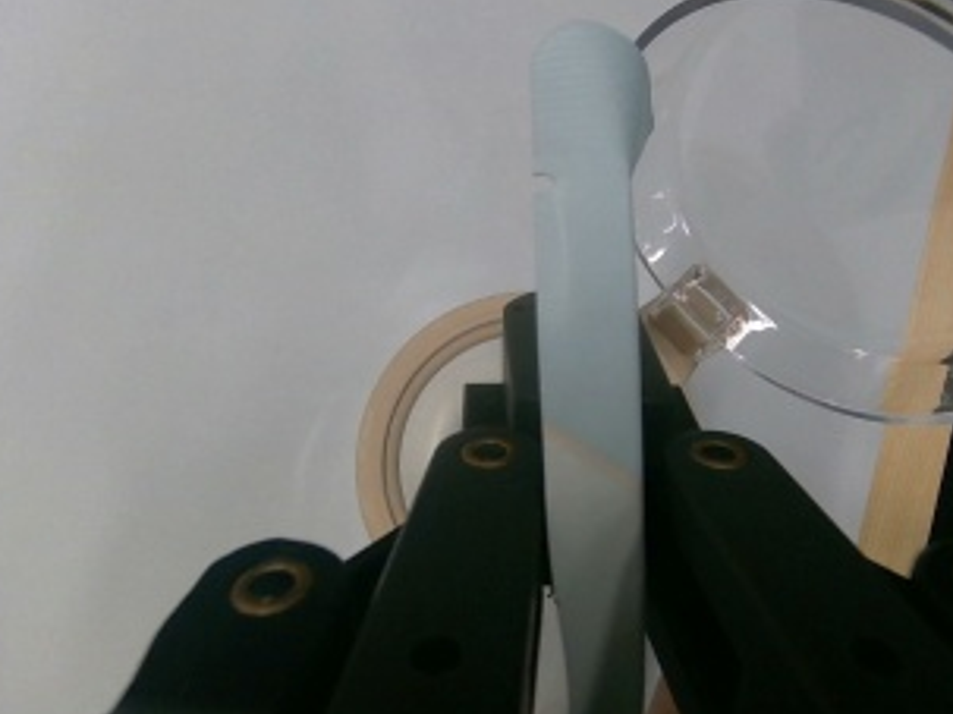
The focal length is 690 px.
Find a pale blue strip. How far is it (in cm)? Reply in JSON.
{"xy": [589, 303], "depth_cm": 8.0}
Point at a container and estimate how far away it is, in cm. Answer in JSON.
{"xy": [397, 435], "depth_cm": 15.3}
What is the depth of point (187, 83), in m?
0.26
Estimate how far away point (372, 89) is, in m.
0.26
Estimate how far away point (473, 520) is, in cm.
6.9
